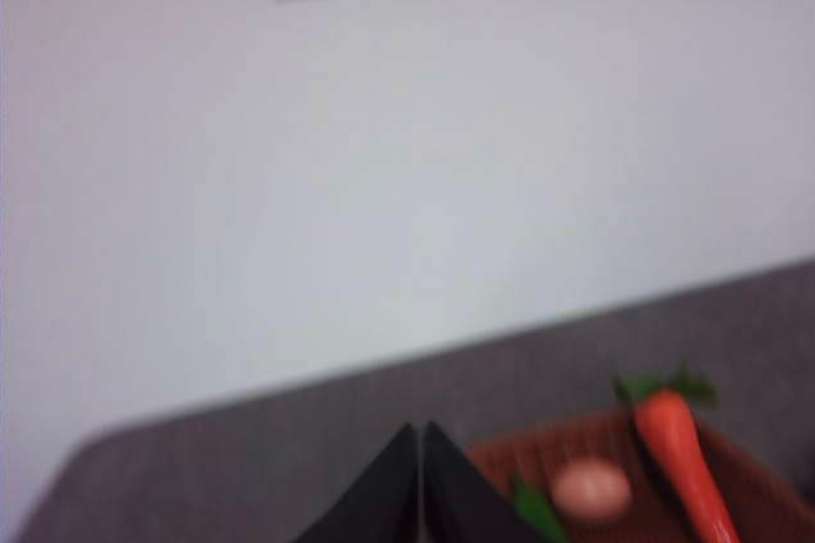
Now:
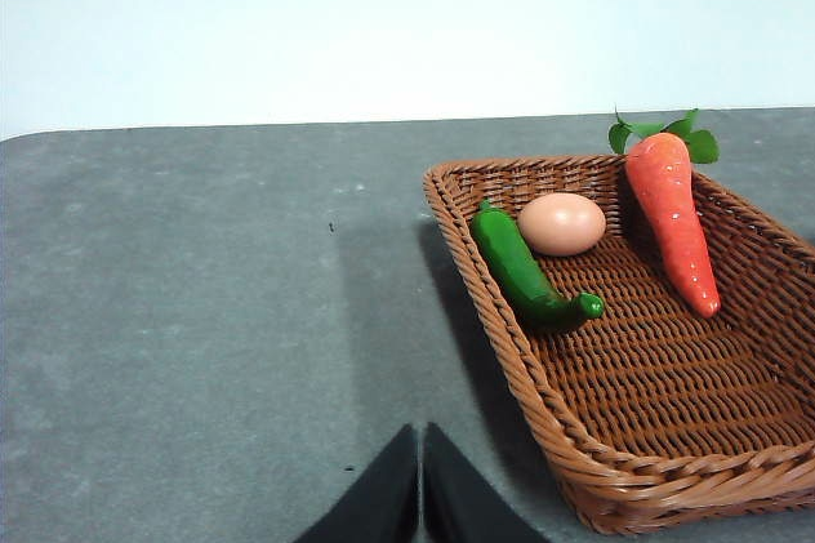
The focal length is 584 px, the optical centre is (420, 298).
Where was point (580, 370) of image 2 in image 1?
out of view
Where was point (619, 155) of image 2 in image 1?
[628, 410]
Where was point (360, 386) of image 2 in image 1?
out of view
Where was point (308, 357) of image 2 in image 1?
out of view
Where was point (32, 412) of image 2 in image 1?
out of view
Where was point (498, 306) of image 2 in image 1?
out of view
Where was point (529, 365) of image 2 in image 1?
out of view
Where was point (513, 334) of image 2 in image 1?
out of view
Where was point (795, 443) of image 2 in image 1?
out of view
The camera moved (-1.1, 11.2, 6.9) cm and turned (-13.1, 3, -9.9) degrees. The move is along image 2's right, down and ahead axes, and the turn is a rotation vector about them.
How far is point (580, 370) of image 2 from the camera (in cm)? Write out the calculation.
Same point in image 1: out of view, so can't triangulate
Estimated depth ≈ 30.8 cm
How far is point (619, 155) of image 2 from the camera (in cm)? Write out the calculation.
Same point in image 1: (628, 410)
Lens distortion: small
Without the rotation = (628, 410) rotated by (13.1, -3, 9.9) degrees = (580, 305)
Shift in y = 305 − 155 = 150 px
Pixels from centre = 305 − 298 = 7 px
Depth = (focal length × move down − pixels from centre × move ahead) / shift = (584 × 11.2 − 7 × 6.9) / 150 = (6540.8 − 48.3) / 150 = 6492.5 / 150 = 43.3 cm
